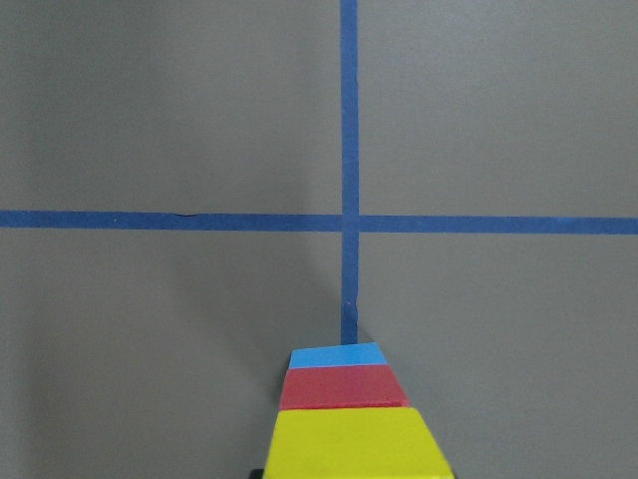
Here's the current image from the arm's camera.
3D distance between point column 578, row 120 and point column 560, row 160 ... 1 in
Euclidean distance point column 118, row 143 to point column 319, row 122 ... 5 in
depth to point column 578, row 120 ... 11 in
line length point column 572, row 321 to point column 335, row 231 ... 6 in
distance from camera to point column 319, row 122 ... 11 in
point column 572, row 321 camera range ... 11 in
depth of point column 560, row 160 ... 11 in
